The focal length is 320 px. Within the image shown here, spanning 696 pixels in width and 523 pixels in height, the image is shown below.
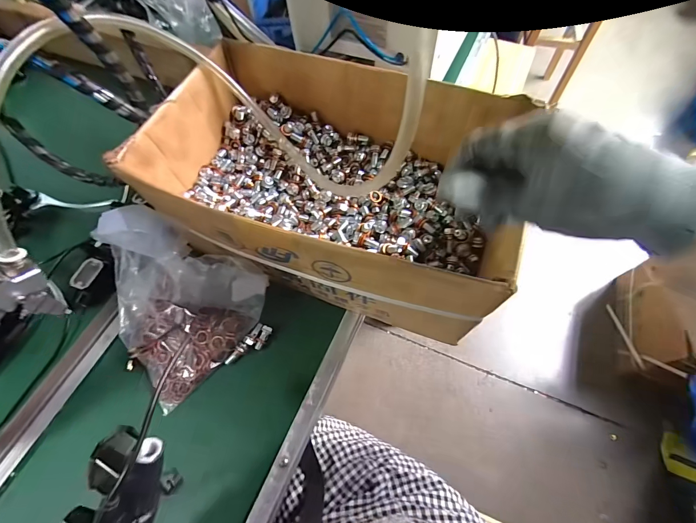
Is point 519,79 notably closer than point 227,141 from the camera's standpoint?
No

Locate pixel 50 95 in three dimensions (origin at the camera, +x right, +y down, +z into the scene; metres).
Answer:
(-0.606, -0.338, 0.657)

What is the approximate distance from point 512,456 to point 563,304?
1.946ft

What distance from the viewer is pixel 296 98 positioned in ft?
1.405

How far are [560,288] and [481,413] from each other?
1.934ft

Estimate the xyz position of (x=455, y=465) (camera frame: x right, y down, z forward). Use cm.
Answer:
(30.6, 57.9, 91.7)

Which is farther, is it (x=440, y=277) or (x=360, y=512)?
(x=360, y=512)

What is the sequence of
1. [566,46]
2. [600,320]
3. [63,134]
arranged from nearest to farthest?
[63,134], [600,320], [566,46]

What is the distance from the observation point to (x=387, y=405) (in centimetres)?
101.4

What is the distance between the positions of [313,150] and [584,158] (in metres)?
0.327

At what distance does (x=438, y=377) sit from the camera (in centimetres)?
104.9

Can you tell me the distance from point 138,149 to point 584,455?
1.243 meters

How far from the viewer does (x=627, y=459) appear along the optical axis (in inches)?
34.92

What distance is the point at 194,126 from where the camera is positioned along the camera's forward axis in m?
0.395

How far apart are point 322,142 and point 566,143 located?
318 mm

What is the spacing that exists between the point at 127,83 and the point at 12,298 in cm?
22.9

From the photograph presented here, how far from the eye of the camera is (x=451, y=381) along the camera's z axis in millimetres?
1040

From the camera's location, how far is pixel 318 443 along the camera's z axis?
46.5 cm

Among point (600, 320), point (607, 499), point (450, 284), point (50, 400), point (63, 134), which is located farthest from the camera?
point (600, 320)

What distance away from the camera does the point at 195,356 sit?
367 mm

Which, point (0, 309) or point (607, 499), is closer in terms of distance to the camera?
point (0, 309)

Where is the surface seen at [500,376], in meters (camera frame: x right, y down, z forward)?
(0.489, 0.368, 1.037)

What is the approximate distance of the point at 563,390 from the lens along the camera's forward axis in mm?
1025
